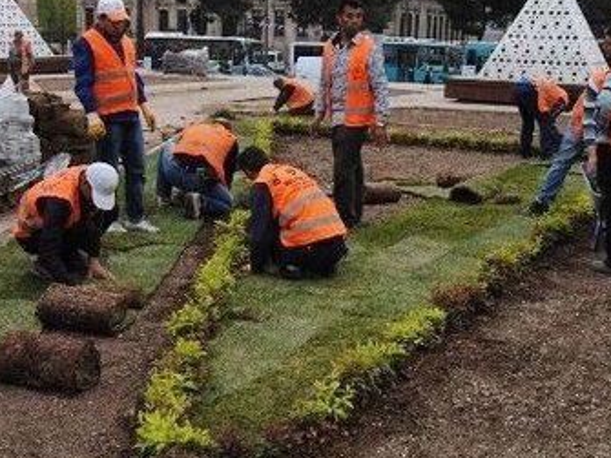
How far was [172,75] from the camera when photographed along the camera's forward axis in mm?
41930

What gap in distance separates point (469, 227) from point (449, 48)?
126 ft

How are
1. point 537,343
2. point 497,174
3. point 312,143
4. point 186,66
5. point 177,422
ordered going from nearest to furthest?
1. point 177,422
2. point 537,343
3. point 497,174
4. point 312,143
5. point 186,66

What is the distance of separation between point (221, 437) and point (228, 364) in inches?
45.0

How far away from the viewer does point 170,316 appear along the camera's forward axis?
6533mm

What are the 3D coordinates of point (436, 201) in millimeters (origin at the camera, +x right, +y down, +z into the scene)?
(1374, -285, 10701)

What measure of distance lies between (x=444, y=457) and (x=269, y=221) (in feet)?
9.00

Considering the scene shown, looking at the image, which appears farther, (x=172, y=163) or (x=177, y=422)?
(x=172, y=163)

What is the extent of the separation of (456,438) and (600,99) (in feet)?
11.9

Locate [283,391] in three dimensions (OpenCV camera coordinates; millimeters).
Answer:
(-111, 822, 5149)

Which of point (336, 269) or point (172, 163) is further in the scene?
point (172, 163)

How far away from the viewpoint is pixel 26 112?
34.4 ft

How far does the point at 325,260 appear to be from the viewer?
7.19m

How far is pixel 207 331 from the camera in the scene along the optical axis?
19.8ft

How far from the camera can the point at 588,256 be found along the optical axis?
28.8 ft

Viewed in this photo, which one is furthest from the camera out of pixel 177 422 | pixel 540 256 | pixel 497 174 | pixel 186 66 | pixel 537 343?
pixel 186 66

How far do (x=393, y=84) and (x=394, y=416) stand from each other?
122ft

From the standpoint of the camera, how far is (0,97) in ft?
32.9

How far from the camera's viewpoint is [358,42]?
28.3ft

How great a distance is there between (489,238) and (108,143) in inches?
133

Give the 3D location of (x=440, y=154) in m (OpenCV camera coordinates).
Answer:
(2.01, -1.11, 15.28)

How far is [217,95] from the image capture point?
1094 inches

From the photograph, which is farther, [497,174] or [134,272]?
[497,174]
